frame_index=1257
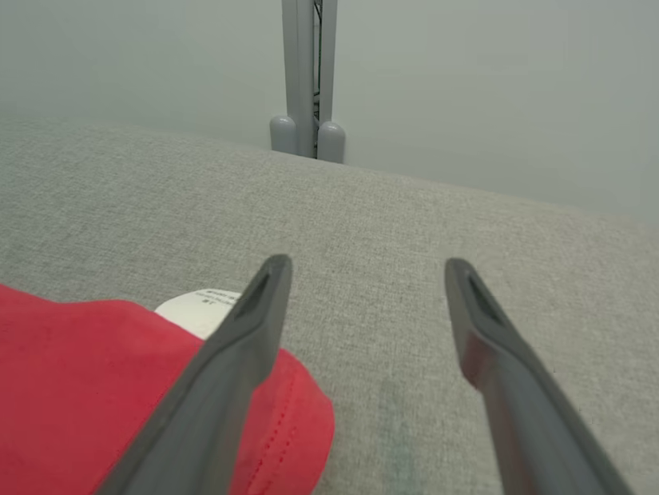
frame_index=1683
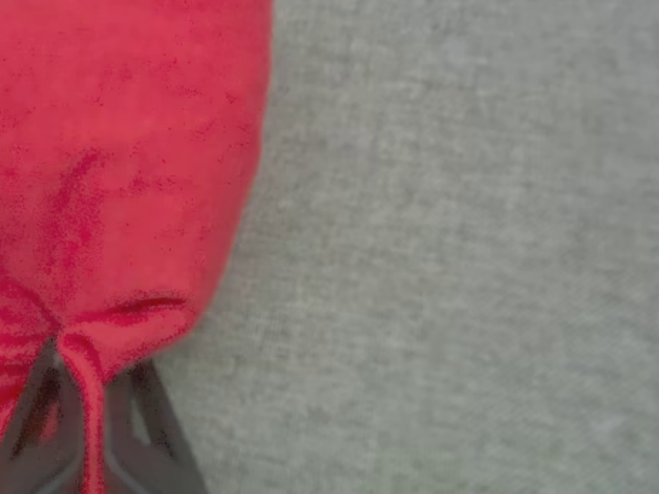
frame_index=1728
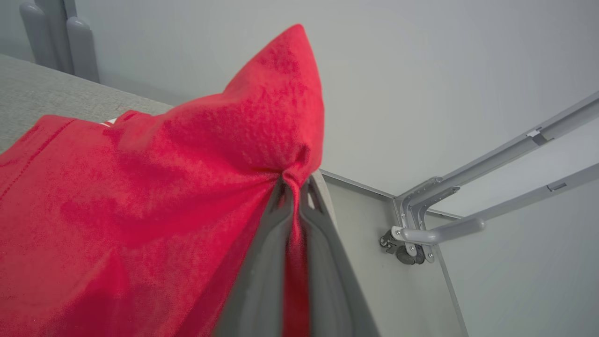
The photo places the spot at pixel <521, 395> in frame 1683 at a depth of 108 millimeters.
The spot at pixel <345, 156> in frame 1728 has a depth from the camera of 669 millimeters.
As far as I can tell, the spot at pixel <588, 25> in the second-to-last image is 150 millimeters from the camera.
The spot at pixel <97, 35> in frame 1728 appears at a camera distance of 393 millimeters.
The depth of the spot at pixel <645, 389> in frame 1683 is 111 millimeters.
